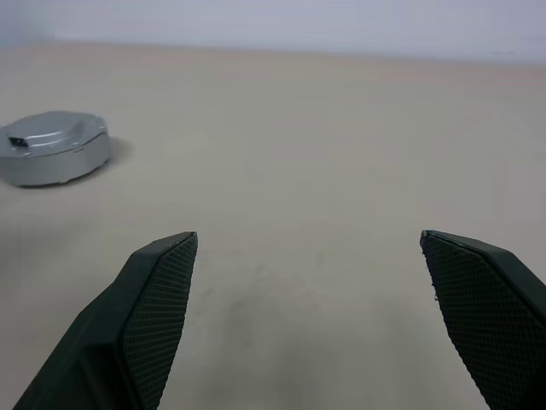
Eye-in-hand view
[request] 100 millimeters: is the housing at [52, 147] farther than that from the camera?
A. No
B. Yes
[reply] B
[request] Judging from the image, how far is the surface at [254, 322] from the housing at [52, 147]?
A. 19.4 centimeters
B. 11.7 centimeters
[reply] A
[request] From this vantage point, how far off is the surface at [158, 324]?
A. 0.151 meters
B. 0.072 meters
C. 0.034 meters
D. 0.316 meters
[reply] B
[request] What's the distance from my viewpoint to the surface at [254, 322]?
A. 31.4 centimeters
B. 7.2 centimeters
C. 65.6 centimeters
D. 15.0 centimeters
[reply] D
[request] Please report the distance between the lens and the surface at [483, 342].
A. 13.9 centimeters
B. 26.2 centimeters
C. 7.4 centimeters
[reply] C
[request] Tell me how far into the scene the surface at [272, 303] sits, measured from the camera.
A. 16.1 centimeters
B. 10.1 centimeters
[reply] A
